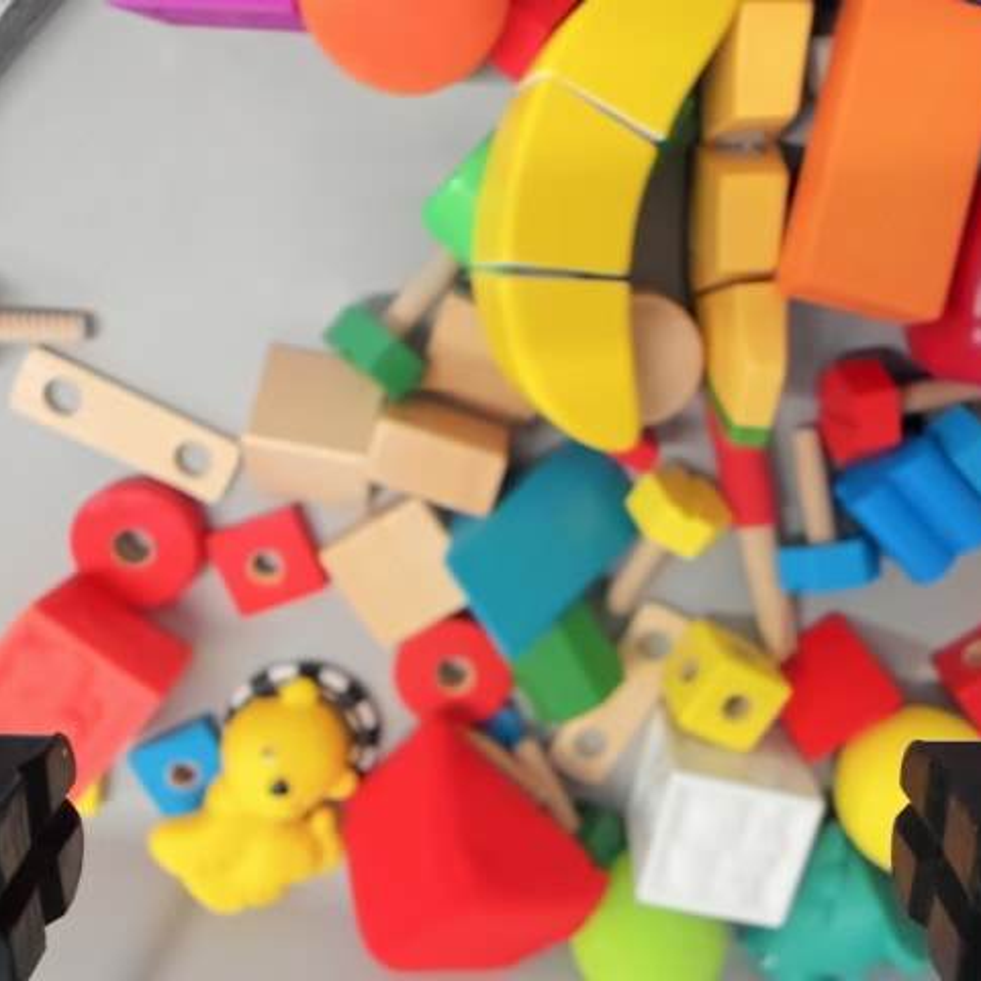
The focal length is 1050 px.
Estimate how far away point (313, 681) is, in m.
0.402
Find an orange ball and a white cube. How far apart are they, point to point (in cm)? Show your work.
Orange ball: at (403, 45), depth ≈ 29.2 cm
White cube: at (720, 818), depth ≈ 36.8 cm
Offset across the image ≈ 25.8 cm
Depth offset = 36.8 − 29.2 = 7.6 cm
Total distance = √(offset across the image² + depth offset²) = √(25.8² + 7.6²) = 26.9 cm
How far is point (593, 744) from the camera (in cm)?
42.2
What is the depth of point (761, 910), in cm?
37.8
